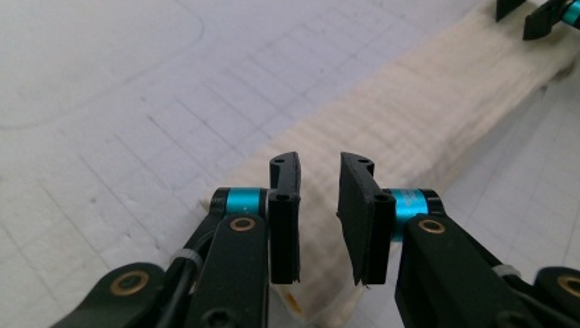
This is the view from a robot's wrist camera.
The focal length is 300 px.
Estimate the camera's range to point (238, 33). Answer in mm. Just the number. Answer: 219
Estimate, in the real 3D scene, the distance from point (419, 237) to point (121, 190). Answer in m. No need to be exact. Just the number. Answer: 0.13
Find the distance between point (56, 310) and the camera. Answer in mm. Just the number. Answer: 114
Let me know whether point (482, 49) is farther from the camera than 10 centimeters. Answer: Yes
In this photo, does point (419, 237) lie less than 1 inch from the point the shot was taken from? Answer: No
